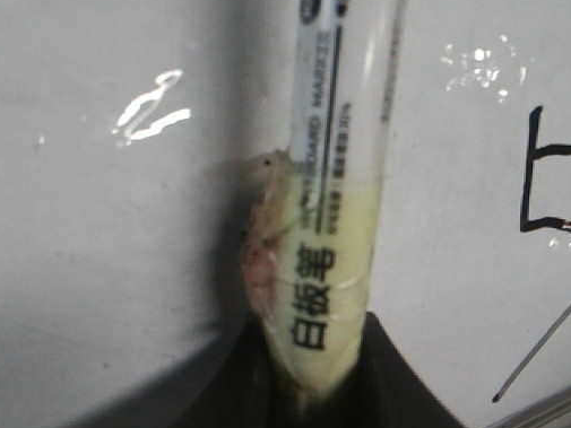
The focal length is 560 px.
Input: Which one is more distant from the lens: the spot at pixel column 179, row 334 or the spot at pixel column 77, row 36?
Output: the spot at pixel column 179, row 334
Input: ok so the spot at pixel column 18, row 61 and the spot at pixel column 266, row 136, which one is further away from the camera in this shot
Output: the spot at pixel column 266, row 136
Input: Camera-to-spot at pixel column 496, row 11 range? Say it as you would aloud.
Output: twelve centimetres
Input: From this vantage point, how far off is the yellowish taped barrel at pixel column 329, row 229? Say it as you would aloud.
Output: eight centimetres
